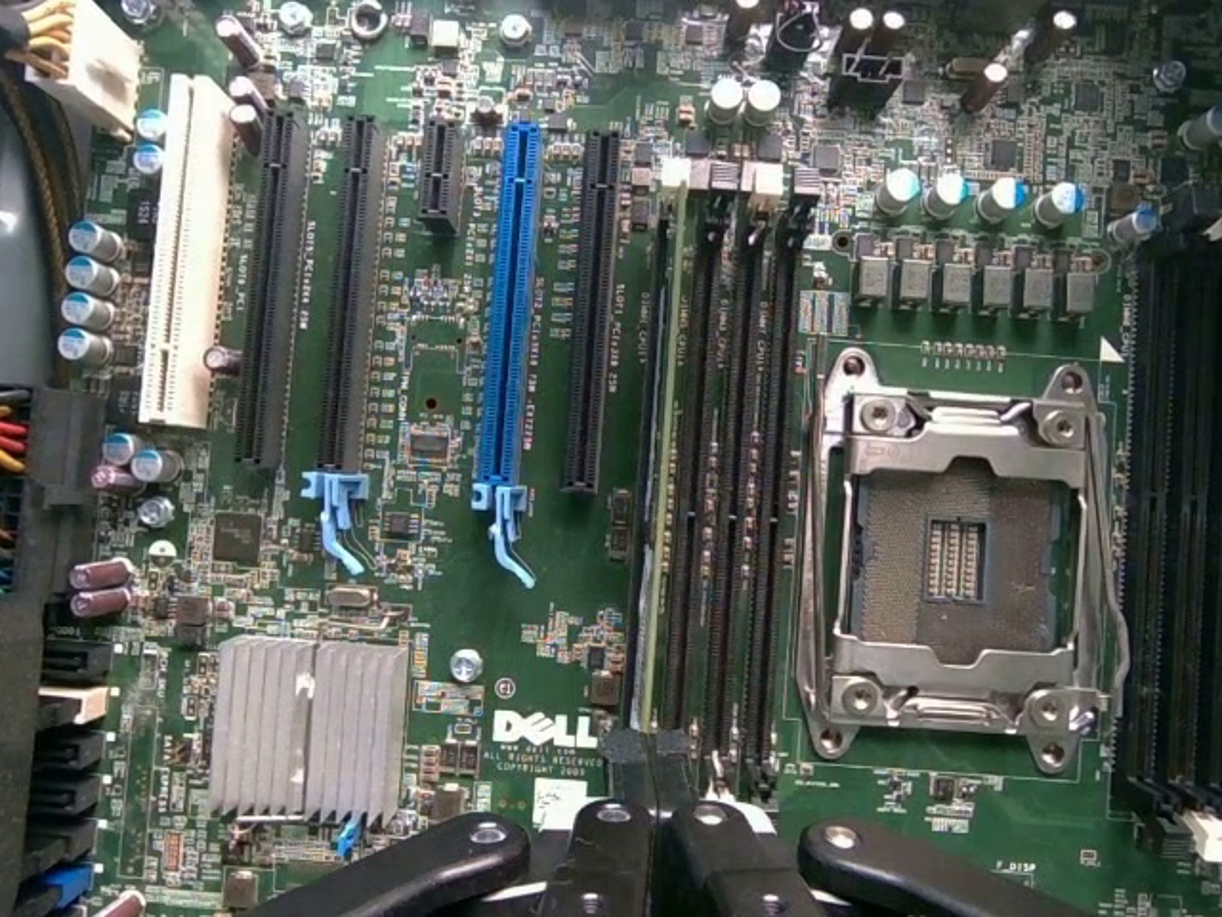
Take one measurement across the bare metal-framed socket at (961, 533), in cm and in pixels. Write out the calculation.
Physical span ≈ 8.4 cm
Endpoints: (950, 730), (970, 395)
Span in pixels = sqrt((970 - 950)^2 + (730 - 395)^2) = 336 px
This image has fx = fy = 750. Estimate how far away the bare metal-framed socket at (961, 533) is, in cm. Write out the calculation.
Depth = focal length * physical span / span in pixels = 750 * 8.4 / 336 = 18.8 cm
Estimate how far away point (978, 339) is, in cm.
19.3
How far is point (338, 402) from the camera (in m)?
0.186
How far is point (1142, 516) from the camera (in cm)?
18.8
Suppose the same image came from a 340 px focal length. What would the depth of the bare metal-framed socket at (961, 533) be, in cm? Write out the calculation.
Depth = focal length * physical span / span in pixels = 340 * 8.4 / 336 = 8.5 cm
